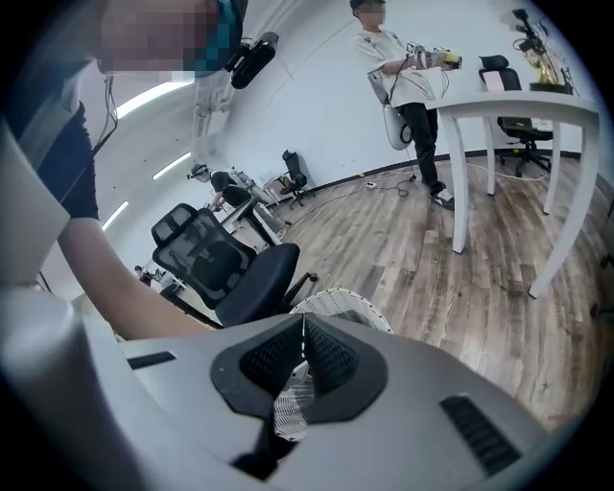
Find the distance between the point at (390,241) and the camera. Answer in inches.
38.9 in
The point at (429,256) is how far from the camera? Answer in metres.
0.718 m
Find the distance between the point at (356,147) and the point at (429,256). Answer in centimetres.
209.6 cm
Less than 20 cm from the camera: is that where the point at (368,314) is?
No
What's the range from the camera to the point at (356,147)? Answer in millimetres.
2023 mm
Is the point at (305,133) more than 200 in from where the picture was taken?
No
